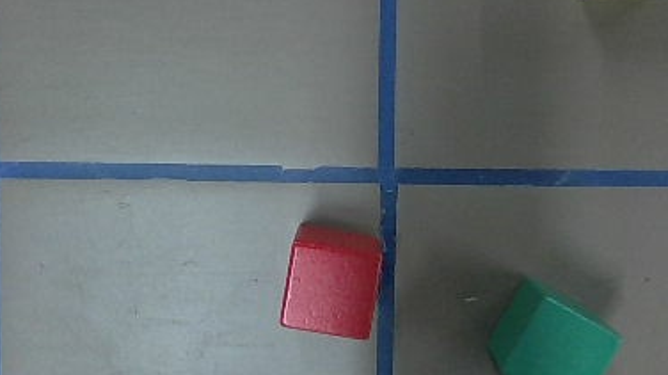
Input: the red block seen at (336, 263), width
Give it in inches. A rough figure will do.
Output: 2 inches
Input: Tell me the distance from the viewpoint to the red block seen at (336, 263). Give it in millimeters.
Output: 441 millimeters
